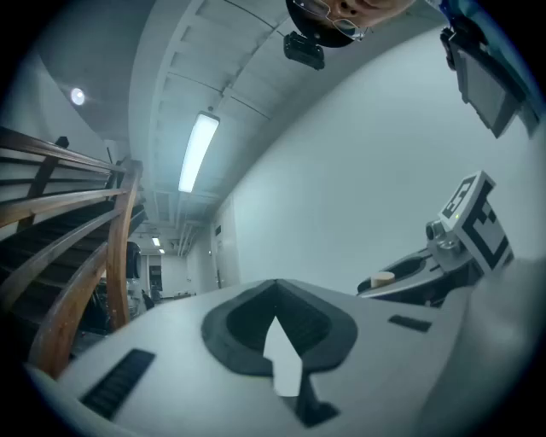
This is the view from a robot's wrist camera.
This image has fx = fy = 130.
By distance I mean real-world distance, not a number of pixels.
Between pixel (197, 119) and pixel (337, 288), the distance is 139 centimetres.
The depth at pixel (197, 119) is 75 centimetres.
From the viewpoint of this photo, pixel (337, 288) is 51 centimetres away.
